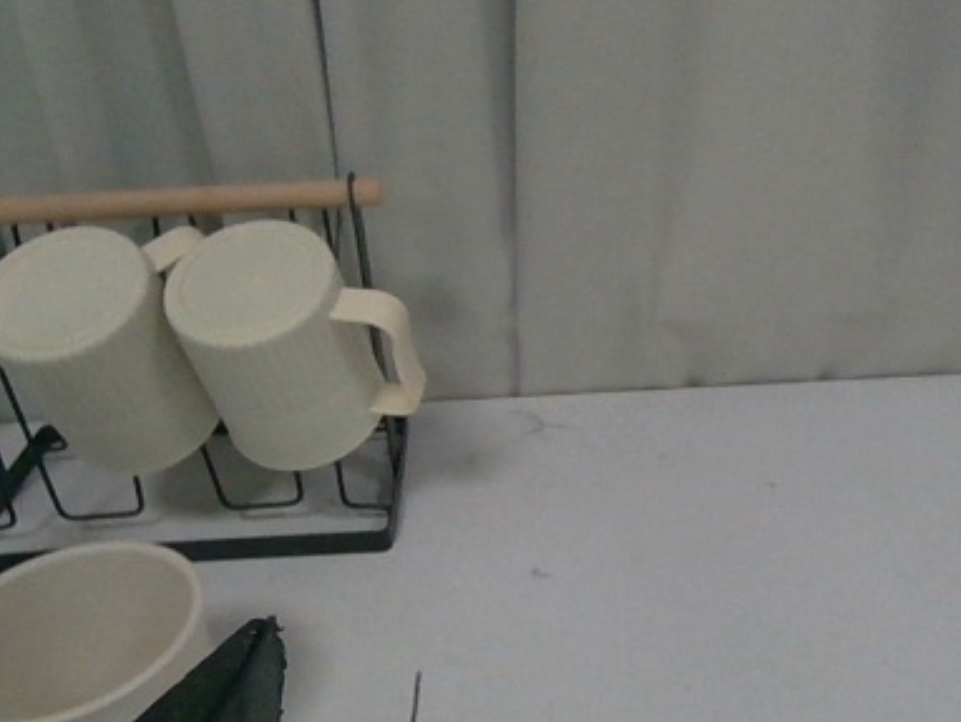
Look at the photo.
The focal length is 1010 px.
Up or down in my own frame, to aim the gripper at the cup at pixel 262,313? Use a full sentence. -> For pointing at the cup at pixel 262,313, the required vertical shift in the gripper's own frame is down.
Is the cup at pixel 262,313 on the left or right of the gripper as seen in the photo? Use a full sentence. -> The lateral correction needed for the cup at pixel 262,313 is to the left.
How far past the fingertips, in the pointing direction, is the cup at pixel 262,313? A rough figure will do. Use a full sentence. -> The fingertips would draw even with the cup at pixel 262,313 after a forward move of 0.30 metres.
